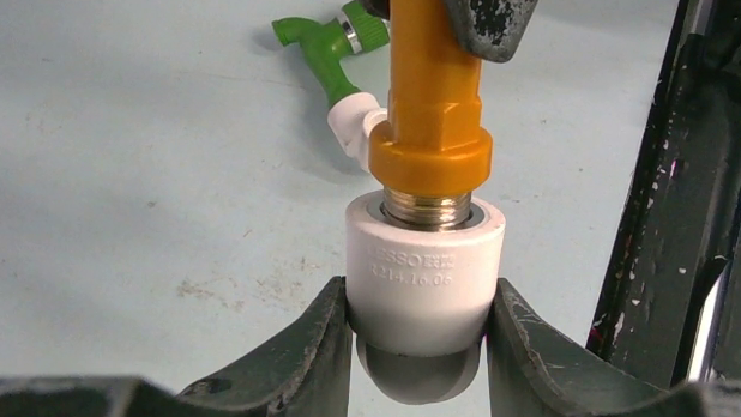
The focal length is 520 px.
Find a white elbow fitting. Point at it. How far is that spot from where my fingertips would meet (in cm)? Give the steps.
Where the fingertips would meet: at (424, 286), depth ≈ 14.9 cm
White elbow fitting: at (420, 275), depth ≈ 11.0 cm
Forward = object depth - fingertip depth = 11.0 - 14.9 = -3.9 cm
Right of the fingertips ≈ 0.0 cm
Down from the fingertips ≈ -0.7 cm
Straight-line distance = √(forward² + right² + down²) = √((-3.9)² + 0.0² + (-0.7)²) = 4.0 cm
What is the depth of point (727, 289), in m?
0.333
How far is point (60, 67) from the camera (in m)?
0.412
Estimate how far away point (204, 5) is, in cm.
42.3
